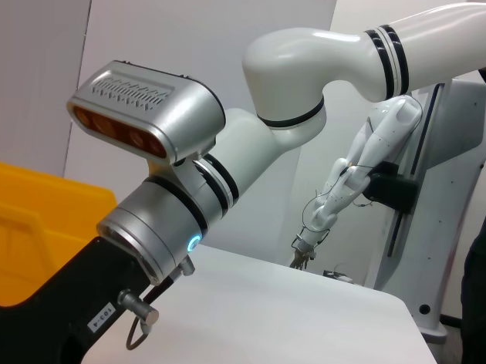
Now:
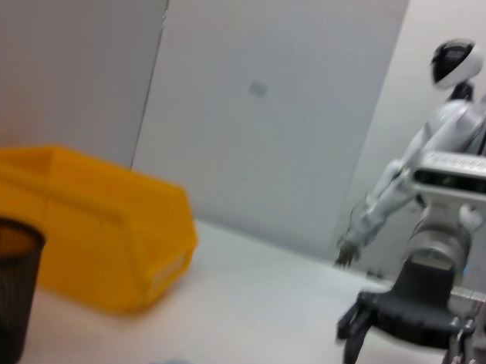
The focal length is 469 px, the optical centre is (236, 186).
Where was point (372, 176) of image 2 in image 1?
[322, 174]
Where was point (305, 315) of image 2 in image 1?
[254, 316]
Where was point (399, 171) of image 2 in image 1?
[346, 167]
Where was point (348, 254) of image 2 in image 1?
[304, 254]
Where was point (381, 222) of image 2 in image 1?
[332, 218]
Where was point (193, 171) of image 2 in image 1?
[130, 176]
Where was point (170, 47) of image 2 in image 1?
[95, 45]
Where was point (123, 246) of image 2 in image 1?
[37, 256]
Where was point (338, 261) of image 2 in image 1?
[294, 262]
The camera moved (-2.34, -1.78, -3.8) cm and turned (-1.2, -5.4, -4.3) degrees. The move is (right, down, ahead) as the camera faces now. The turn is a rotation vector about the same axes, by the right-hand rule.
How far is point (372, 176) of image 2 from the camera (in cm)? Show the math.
Same point in image 1: (322, 174)
Lens distortion: small
With the camera's turn undone = (322, 174) rotated by (1.2, 5.4, 4.3) degrees = (370, 172)
Parallax in y = 172 - 176 = -4 px, too small to triangulate
Depth by eye ≈ 240.8 cm
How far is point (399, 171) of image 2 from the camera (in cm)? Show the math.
Same point in image 1: (346, 167)
Lens distortion: small
With the camera's turn undone = (346, 167) rotated by (1.2, 5.4, 4.3) degrees = (395, 167)
Parallax in x = 395 - 399 = -4 px, too small to triangulate
Depth by eye ≈ 194.4 cm
